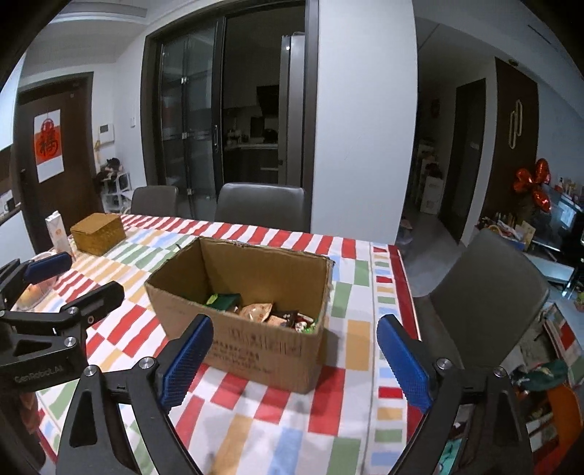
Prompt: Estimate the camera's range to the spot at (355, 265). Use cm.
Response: 57.5 cm

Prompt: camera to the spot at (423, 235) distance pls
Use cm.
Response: 246.4 cm

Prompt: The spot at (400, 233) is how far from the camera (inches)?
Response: 74.4 in

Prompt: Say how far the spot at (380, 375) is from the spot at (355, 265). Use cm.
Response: 31.7 cm

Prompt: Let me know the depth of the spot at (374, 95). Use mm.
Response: 1019 mm

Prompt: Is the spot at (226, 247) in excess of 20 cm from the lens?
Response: yep

